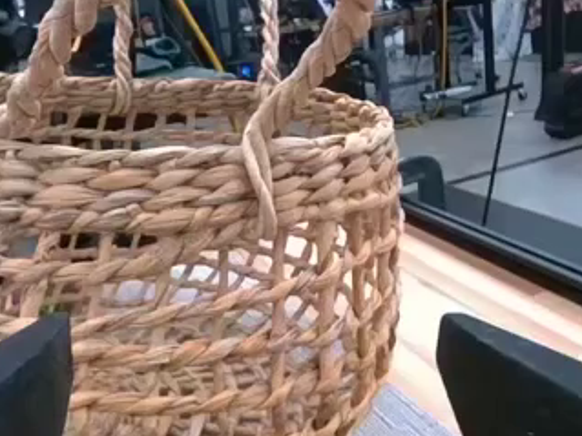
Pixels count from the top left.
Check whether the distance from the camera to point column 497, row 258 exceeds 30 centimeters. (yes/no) yes
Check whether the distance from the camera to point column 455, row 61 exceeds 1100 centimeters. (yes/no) no
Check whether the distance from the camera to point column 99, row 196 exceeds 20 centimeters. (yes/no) no
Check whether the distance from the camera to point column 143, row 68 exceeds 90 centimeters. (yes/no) yes
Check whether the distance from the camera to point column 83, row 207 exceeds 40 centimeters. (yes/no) no
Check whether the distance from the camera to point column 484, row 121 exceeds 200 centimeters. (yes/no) yes
